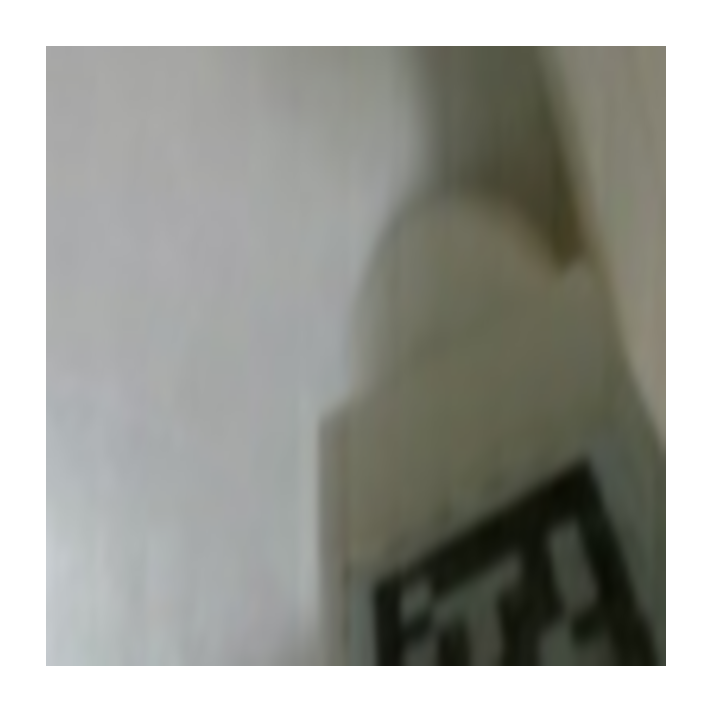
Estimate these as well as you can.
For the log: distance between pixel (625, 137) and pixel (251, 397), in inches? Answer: around 2.1 inches
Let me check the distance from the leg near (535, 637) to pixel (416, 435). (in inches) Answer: around 1.1 inches
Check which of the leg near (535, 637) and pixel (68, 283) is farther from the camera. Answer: pixel (68, 283)
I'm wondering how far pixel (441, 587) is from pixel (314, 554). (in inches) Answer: around 2.2 inches
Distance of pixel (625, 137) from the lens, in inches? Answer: around 4.0 inches
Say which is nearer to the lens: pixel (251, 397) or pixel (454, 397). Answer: pixel (454, 397)
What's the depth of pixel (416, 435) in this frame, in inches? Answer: around 3.9 inches
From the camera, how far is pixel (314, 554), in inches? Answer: around 5.4 inches
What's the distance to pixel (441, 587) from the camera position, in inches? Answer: around 3.3 inches
